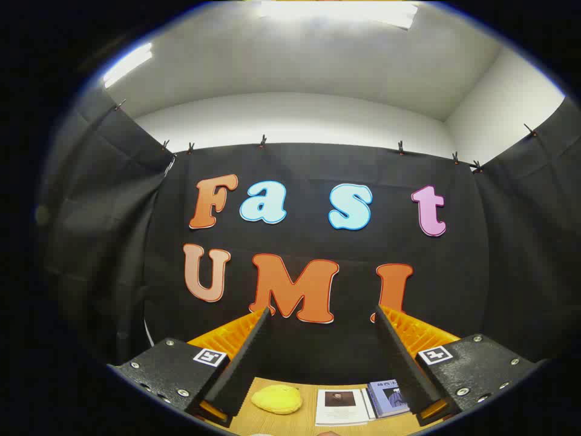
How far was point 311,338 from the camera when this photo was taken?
25.64 inches

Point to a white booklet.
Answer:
(342, 407)

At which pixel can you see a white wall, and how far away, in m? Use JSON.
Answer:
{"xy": [295, 118], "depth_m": 1.401}

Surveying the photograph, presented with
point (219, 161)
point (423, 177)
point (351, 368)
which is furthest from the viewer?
point (219, 161)

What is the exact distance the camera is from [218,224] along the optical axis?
35.88 inches

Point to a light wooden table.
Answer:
(307, 390)

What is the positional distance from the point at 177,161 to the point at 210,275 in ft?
3.01

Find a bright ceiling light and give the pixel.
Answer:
(338,12)

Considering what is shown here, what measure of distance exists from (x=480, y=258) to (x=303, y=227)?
0.80 m

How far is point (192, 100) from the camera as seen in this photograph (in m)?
1.75

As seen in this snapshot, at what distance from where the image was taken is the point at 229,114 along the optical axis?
1531 millimetres

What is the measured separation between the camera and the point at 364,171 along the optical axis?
79.5cm

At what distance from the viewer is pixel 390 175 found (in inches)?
29.78

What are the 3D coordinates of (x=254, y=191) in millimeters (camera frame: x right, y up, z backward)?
(-171, 143, -912)

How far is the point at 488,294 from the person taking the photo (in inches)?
18.32

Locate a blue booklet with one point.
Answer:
(387, 398)

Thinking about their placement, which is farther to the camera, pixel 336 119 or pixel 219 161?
pixel 336 119

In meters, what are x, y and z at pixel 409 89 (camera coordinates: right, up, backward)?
(0.912, 1.279, -1.095)

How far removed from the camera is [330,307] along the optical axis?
670 millimetres

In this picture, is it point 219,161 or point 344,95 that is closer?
point 219,161

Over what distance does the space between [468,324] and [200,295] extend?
4.110 feet

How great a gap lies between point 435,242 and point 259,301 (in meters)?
0.77
